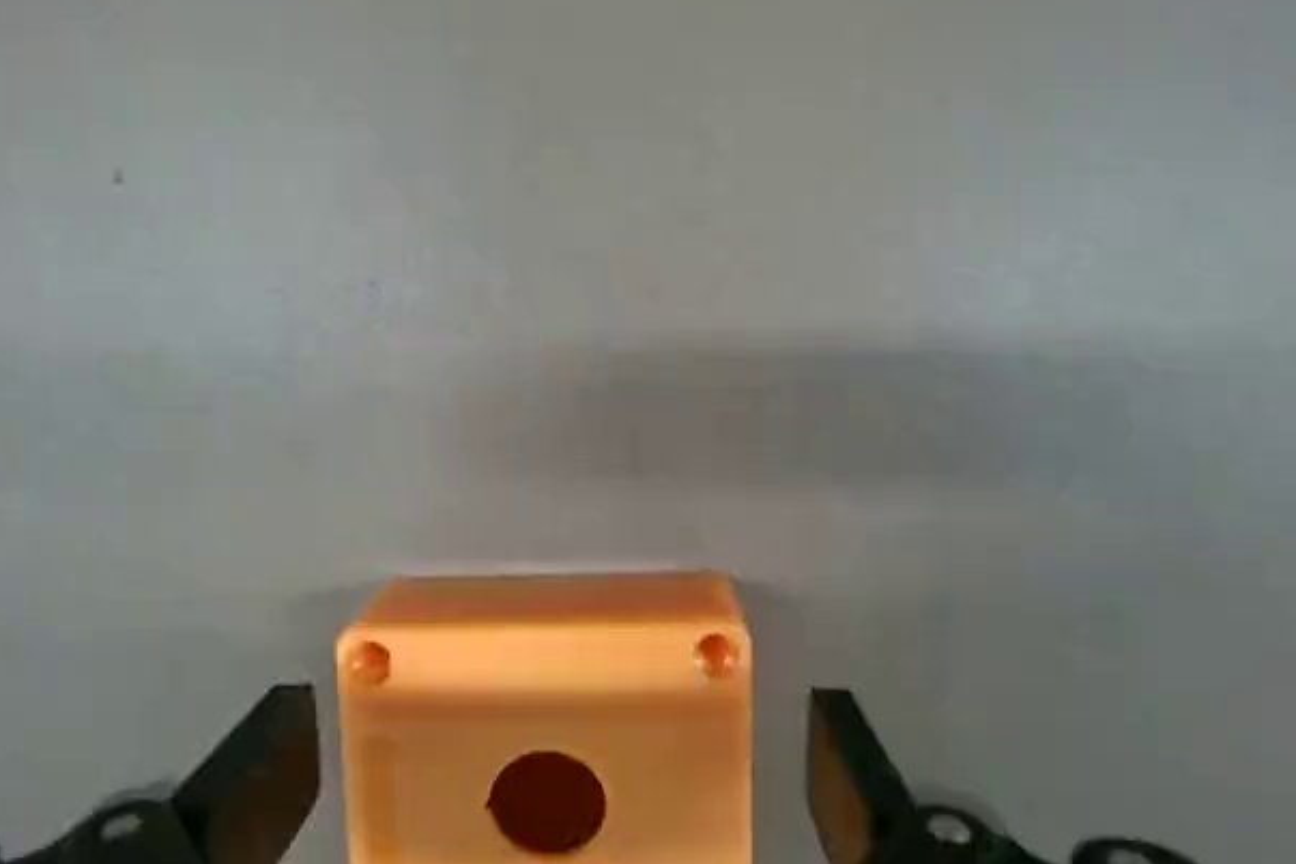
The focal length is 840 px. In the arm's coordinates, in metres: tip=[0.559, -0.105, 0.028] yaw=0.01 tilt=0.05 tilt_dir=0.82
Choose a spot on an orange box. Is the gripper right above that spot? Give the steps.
Orange box: at (544, 753)
Going straight down, the gripper lands at: (567, 701)
Offset right in the picture ≈ -0.005 m
Offset up in the picture ≈ -0.011 m
Picture right, in the arm's axes = (cos(yaw), sin(yaw)) = (cos(0.01), sin(0.01)) = (1.000, 0.010)
Picture up, in the arm's axes = (-sin(yaw), cos(yaw)) = (-0.010, 1.000)
Move = offset right × picture right + offset up × picture up = -0.005 × (1.000, 0.010) + (-0.011) × (-0.010, 1.000) = (-0.005, -0.011) m
Target = tip + move = (0.559, -0.105) + (-0.005, -0.011) = (0.554, -0.116) m
Length of the move = √((-0.005)² + (-0.011)²) = 0.012 m
Lined up (within 0.02 m)? 0.012 < 0.02, so yes
